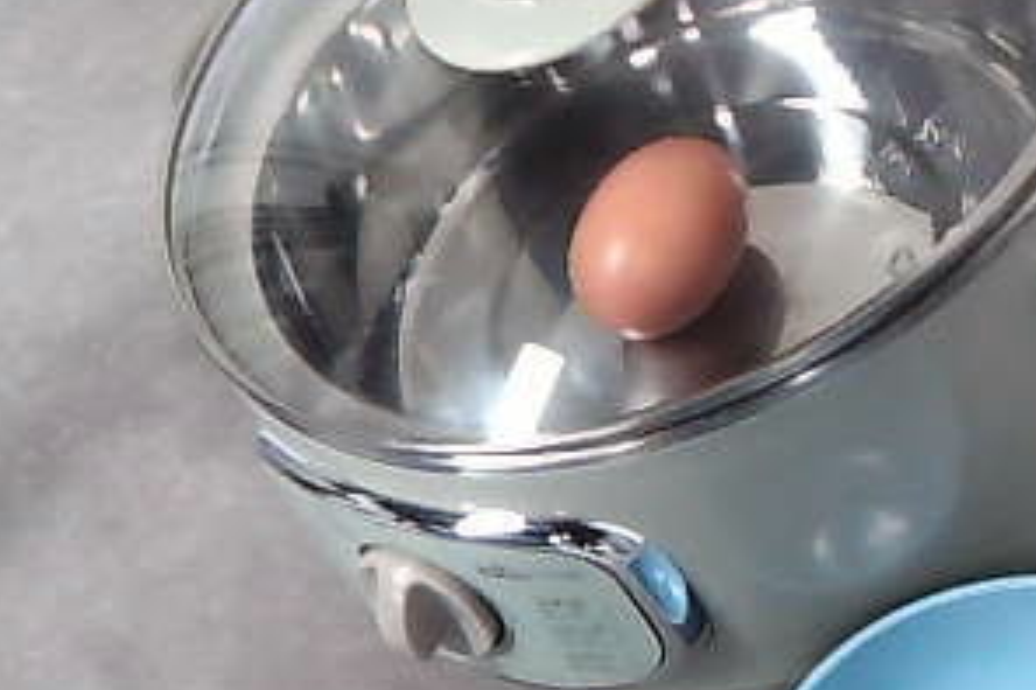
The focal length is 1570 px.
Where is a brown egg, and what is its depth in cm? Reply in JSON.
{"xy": [656, 250], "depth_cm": 40.4}
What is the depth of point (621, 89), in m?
0.470
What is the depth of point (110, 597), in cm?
54.8
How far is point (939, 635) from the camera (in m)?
0.356
